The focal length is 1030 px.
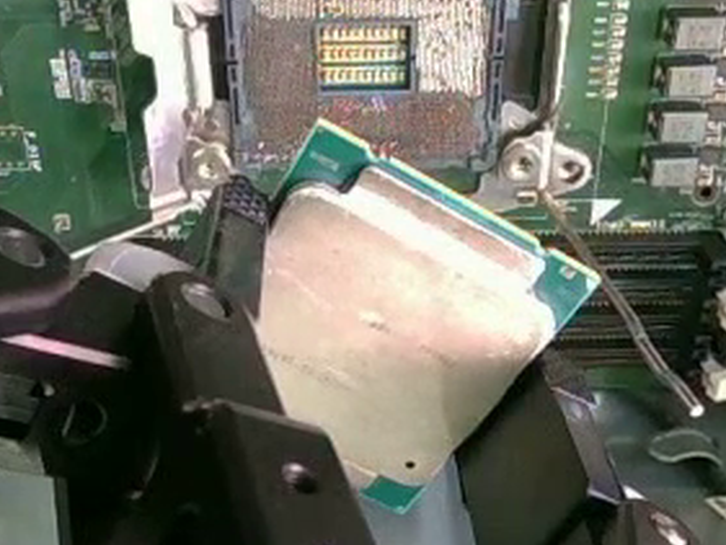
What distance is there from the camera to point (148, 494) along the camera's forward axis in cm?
9.8

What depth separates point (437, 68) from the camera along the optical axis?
0.22 metres

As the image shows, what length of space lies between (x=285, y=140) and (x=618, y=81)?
7.3cm

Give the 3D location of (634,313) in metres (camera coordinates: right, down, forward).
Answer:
(0.065, 0.010, 0.251)

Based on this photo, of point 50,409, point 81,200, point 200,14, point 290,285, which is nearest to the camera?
point 50,409

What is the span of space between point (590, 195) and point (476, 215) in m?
0.10

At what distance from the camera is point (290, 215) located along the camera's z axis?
0.14 meters

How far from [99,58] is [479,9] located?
0.08 meters

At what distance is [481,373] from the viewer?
15.0cm

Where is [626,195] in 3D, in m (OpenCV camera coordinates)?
(0.061, -0.017, 0.242)

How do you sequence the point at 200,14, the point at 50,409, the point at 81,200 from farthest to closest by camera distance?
the point at 81,200 > the point at 200,14 > the point at 50,409

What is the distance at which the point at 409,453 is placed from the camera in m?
0.16

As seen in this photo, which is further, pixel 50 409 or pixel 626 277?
pixel 626 277

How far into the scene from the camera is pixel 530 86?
0.746 ft

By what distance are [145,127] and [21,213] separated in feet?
0.15

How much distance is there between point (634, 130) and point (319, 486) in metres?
0.17

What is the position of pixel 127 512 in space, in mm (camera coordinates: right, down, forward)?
(-24, 25, 104)

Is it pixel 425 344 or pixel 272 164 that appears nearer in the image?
pixel 425 344

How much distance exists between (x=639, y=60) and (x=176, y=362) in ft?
0.51

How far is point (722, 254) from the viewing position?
24.5 cm

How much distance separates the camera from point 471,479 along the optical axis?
0.15m

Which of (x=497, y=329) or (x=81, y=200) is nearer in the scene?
(x=497, y=329)

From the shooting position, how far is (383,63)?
8.76 inches
